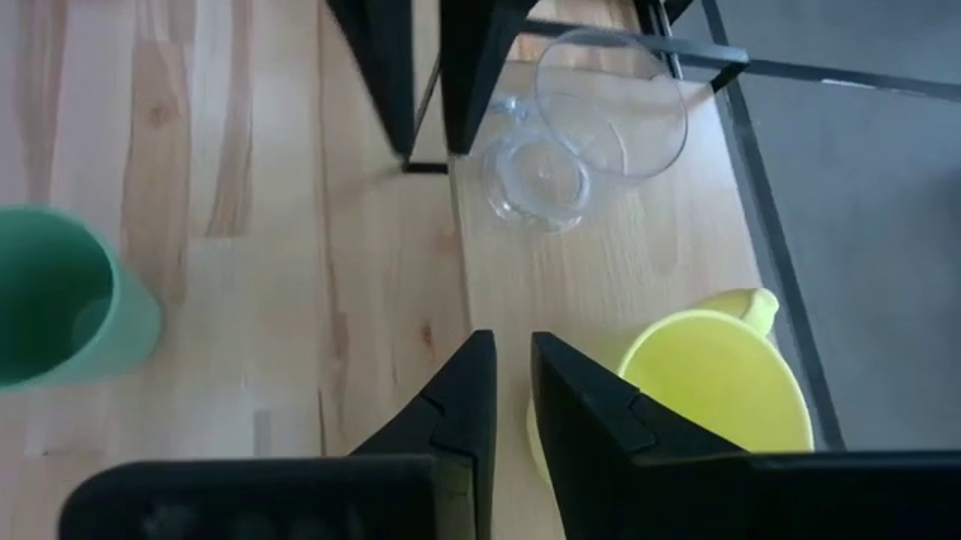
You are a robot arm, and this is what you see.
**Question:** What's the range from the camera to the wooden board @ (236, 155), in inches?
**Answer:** approx. 15.1 in

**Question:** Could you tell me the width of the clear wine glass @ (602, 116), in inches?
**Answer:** approx. 3.7 in

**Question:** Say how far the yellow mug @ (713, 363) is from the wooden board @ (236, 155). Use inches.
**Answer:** approx. 14.3 in

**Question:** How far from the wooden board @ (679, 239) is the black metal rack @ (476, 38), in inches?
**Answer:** approx. 7.4 in

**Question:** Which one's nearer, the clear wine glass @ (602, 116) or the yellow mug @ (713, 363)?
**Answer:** the yellow mug

